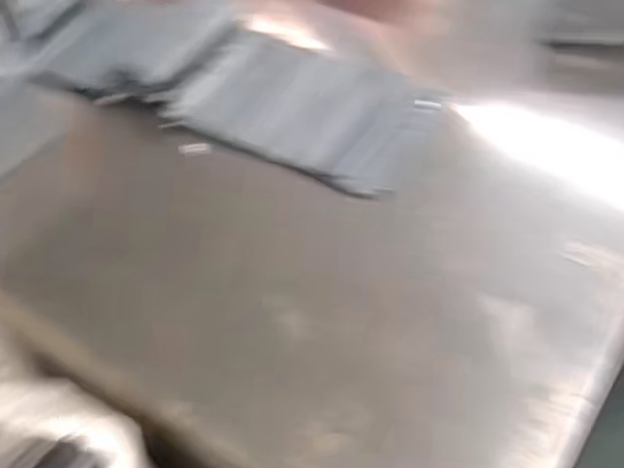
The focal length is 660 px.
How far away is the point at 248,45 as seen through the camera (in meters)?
1.190

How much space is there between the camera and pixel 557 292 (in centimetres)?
81.8

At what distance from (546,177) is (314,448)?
0.566 meters

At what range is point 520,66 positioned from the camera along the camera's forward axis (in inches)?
44.98

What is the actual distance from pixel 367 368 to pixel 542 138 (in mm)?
557

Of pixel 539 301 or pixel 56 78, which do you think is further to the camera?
pixel 56 78

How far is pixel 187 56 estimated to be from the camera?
1145 millimetres

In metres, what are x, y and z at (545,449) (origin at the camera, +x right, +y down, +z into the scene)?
(0.241, 0.223, 0.685)

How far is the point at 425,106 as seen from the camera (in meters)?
1.049

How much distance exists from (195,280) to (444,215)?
0.413 metres

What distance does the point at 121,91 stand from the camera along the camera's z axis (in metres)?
1.085

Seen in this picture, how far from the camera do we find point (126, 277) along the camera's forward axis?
3.552 ft

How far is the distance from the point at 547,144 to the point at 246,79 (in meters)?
0.518

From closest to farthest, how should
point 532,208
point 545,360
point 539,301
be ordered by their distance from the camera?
point 545,360
point 539,301
point 532,208

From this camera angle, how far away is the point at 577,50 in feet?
3.454

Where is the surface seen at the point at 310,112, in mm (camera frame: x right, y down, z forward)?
(-2, -197, 1072)

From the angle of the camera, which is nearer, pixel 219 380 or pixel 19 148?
pixel 219 380

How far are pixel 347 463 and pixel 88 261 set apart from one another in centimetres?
57.1

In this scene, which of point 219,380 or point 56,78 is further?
point 56,78

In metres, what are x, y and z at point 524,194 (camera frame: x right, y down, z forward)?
(0.320, -0.059, 1.001)

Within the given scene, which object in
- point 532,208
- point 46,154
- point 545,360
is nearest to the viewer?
point 545,360

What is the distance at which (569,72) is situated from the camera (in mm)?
1069

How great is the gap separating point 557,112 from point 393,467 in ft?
2.197
